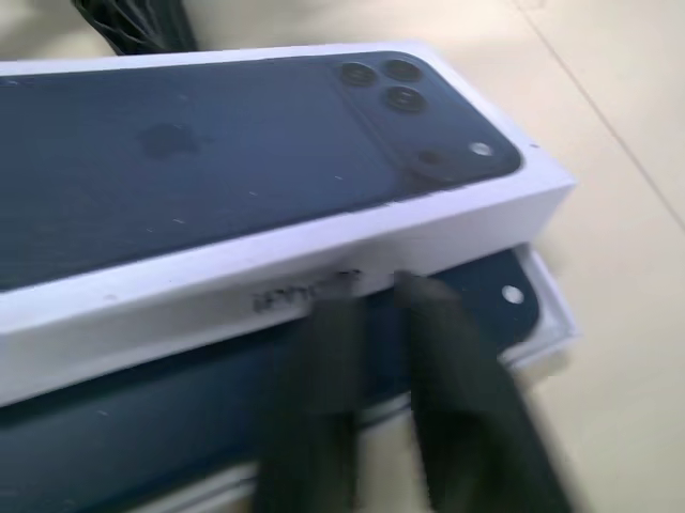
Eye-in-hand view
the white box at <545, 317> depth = 13 cm.
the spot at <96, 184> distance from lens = 9 cm.
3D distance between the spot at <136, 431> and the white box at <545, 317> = 12 cm.
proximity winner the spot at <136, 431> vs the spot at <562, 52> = The spot at <136, 431>.
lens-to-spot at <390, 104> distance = 13 cm.
